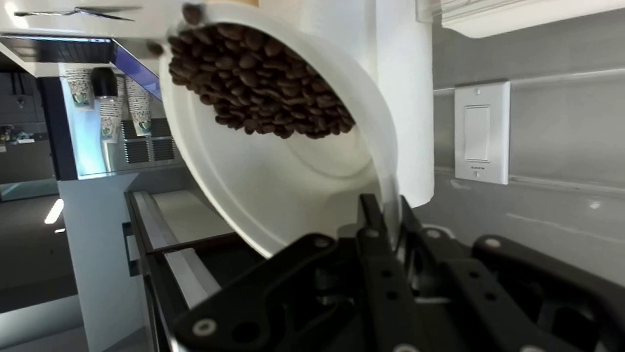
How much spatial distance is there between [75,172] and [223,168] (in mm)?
1693

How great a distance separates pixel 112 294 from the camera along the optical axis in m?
2.09

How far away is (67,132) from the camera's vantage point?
1529 mm

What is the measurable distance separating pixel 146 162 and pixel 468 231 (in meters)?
1.64

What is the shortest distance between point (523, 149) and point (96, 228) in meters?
2.06

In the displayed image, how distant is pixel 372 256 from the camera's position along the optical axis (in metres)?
0.11

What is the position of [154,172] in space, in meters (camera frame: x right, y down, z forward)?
(-0.874, -0.026, 1.947)

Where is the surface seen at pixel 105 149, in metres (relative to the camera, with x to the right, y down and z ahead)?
(-0.949, -0.128, 1.625)

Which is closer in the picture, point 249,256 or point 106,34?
point 106,34

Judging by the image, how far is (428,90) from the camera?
36.3 cm

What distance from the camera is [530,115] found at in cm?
37.8

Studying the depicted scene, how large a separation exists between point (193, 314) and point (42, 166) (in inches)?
260.66

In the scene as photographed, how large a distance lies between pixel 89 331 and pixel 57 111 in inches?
53.30

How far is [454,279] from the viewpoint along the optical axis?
0.309ft

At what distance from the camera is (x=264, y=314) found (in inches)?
3.53

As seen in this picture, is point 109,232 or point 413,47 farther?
point 109,232

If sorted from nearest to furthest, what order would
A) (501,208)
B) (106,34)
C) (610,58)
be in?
1. (610,58)
2. (501,208)
3. (106,34)

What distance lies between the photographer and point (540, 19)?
26.3 cm

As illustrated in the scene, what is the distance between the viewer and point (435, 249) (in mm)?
116

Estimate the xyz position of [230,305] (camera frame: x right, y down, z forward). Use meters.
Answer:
(-0.021, 0.032, 0.090)

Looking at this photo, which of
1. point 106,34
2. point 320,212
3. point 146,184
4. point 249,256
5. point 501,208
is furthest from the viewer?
point 146,184

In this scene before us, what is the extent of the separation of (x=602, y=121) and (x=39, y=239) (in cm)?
547.4

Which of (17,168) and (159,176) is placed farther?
(17,168)
